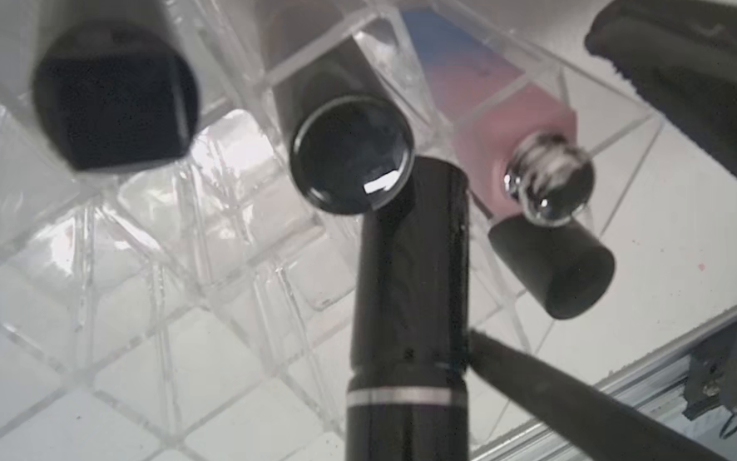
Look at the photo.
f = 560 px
depth of the spot at (622, 225): 0.262 metres.
nearer item, the spot at (516, 210) vs the spot at (687, 245): The spot at (516, 210).
distance the spot at (687, 245) to the spot at (622, 225): 0.056 metres.
the spot at (5, 411) depth (from camera): 0.190 metres.
the spot at (321, 167) camera depth: 0.088 metres.
the spot at (103, 384) to the spot at (681, 233) dist: 0.273 metres.
greater camera distance (the spot at (681, 233), the spot at (103, 384)): The spot at (681, 233).
spatial distance the spot at (516, 210) to the spot at (321, 167): 0.054 metres.
